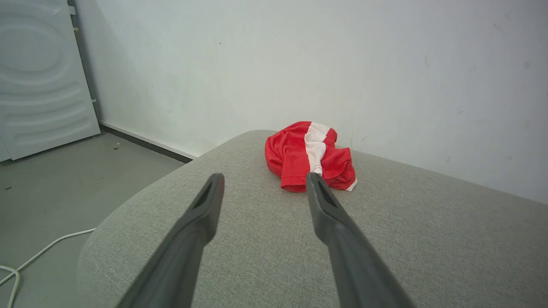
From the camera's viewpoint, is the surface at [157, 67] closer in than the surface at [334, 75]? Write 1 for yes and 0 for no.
0
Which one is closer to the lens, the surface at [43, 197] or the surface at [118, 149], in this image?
The surface at [43, 197].
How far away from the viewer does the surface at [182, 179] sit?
38.1 centimeters.
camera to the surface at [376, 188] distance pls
36.0 centimeters.
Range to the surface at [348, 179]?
33.5 centimeters.
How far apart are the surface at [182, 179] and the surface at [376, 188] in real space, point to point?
34.0 centimeters.
